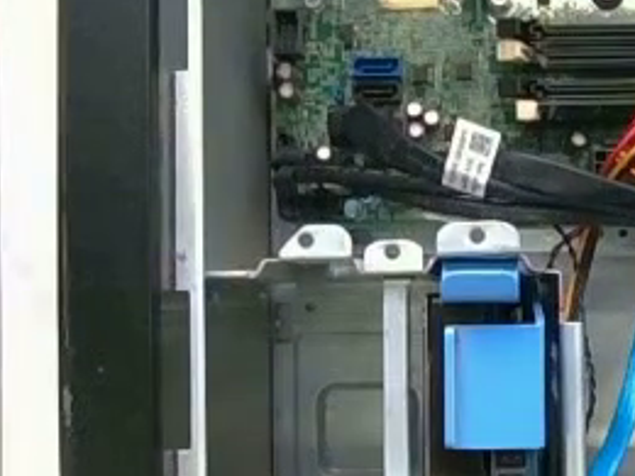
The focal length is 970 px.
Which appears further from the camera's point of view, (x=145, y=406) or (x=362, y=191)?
(x=362, y=191)

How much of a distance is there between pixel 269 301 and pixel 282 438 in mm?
51

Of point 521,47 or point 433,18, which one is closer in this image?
point 521,47

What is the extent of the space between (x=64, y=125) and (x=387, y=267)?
6.9cm

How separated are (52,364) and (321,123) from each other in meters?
0.140

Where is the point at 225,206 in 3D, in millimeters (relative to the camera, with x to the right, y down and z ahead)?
(-25, -9, 288)

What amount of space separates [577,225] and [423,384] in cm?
9.3

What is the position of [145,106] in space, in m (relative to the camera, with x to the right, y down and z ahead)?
(-0.033, -0.026, 0.200)

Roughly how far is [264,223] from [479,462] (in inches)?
6.52

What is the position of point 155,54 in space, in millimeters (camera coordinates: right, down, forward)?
(-32, -36, 203)

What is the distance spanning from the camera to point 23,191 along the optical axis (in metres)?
0.396

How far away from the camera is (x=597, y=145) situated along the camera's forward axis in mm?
332

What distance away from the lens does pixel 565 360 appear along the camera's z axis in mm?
209

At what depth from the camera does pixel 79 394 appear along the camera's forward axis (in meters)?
0.200

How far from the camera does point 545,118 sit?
12.98 inches

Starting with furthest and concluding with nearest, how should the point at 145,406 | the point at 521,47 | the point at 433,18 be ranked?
the point at 433,18 → the point at 521,47 → the point at 145,406

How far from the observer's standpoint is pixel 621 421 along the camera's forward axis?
0.283 meters

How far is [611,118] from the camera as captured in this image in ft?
1.067

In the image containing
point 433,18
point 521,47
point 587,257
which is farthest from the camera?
point 433,18

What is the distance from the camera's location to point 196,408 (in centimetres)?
20.2

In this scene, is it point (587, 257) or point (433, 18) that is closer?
point (587, 257)

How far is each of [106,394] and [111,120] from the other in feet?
0.176

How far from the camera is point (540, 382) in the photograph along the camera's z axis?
200 mm
